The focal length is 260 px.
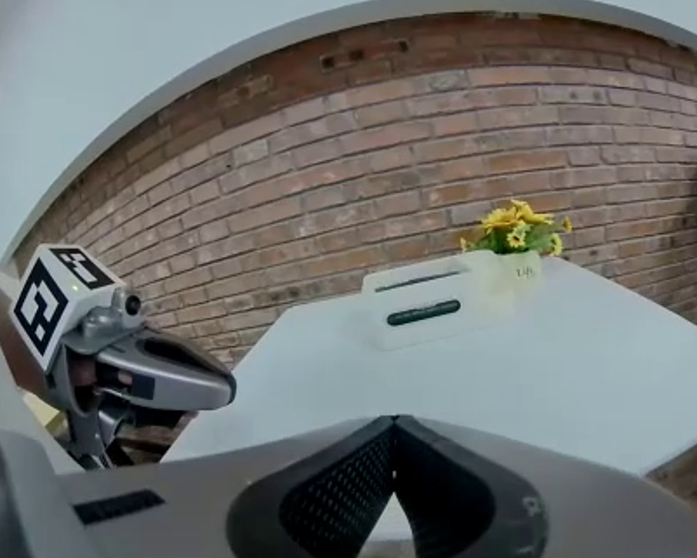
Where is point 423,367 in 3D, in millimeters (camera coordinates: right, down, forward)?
(104, 126, 348)

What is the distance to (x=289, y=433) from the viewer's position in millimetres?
299

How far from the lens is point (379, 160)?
638 mm

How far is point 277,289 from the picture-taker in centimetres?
79.4

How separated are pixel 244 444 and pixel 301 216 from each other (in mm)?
563

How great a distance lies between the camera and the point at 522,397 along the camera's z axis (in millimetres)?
235

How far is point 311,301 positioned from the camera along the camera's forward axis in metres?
0.782

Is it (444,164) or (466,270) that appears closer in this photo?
(466,270)

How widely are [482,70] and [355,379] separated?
76.5 cm

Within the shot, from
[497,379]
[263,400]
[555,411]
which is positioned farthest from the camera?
[263,400]

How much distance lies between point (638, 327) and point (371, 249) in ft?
1.988

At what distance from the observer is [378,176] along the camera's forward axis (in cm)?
64.9

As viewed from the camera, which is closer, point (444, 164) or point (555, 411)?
point (555, 411)

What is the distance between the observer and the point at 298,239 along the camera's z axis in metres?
0.737

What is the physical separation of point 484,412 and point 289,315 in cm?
56.9

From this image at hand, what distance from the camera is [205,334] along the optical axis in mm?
903

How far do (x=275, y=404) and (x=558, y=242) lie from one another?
0.606m

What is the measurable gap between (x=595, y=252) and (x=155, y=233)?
140.5cm

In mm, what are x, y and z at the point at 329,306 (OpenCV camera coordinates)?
(-51, 73, 701)

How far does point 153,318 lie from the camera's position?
3.084 feet

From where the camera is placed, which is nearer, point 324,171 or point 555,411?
point 555,411

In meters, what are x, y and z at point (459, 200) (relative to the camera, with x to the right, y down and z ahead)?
(0.279, -0.206, 0.623)

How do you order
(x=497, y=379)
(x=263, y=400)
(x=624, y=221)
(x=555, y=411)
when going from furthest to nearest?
(x=624, y=221)
(x=263, y=400)
(x=497, y=379)
(x=555, y=411)
